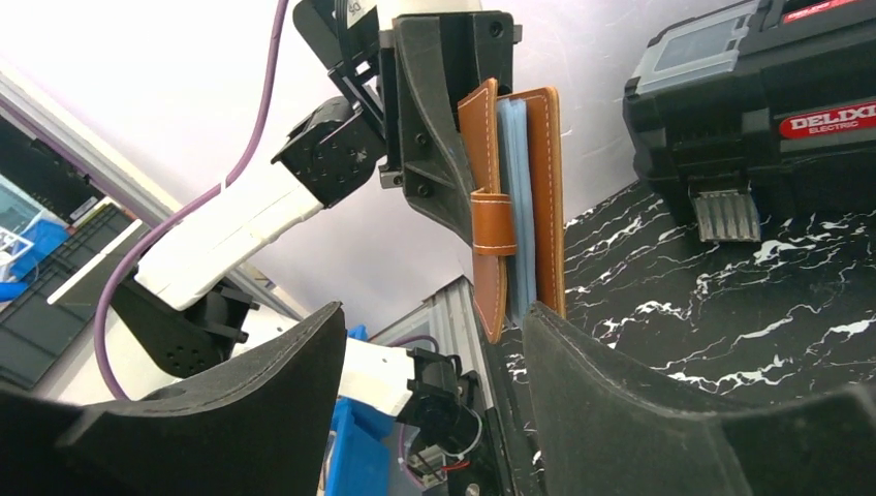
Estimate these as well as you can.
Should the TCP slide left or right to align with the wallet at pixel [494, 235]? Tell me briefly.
My answer: right.
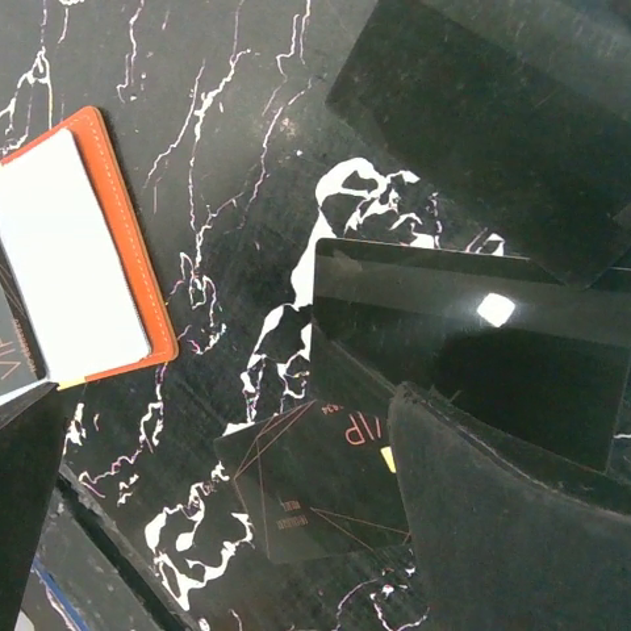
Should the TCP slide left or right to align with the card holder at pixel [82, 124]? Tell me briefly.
My answer: left.
